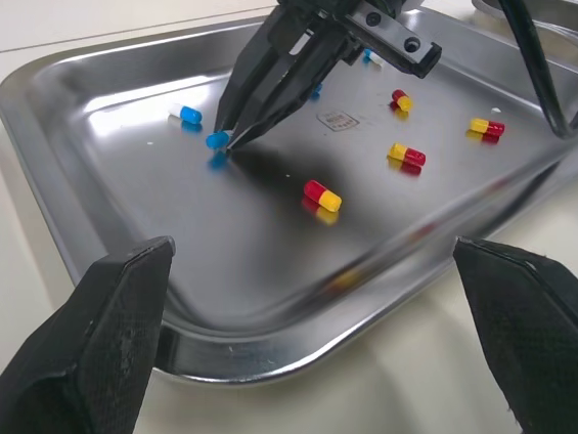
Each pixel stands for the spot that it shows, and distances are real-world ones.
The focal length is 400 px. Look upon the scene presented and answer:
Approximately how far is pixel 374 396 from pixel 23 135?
0.530 feet

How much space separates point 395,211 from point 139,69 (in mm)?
165

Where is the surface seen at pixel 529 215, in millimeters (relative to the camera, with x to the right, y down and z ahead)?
(109, -1, 185)

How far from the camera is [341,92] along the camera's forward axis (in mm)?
255

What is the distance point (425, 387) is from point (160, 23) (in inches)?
12.81

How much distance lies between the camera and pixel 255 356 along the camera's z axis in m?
0.099

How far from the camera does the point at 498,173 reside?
0.673 ft

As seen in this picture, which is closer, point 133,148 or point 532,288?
point 532,288

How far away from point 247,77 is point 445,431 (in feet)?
0.521

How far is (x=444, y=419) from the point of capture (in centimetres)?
11.6

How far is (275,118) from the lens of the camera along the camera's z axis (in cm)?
19.2

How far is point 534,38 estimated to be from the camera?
0.475ft

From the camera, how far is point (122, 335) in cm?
7.0

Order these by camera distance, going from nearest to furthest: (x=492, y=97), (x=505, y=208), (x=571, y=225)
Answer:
(x=505, y=208), (x=571, y=225), (x=492, y=97)

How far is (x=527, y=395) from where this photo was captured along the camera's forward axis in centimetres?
7.5

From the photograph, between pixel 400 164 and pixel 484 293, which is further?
pixel 400 164

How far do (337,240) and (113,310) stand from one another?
10.8cm

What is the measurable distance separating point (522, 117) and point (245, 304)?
0.712 ft

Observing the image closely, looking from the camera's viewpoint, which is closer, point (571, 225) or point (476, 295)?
point (476, 295)

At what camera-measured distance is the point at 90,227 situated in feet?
0.416

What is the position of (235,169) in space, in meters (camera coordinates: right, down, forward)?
(-0.025, -0.022, 0.190)

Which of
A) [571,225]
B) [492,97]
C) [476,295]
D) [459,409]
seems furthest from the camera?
[492,97]

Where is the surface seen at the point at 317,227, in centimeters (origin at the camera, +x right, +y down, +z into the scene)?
(1.2, 0.4, 16.7)
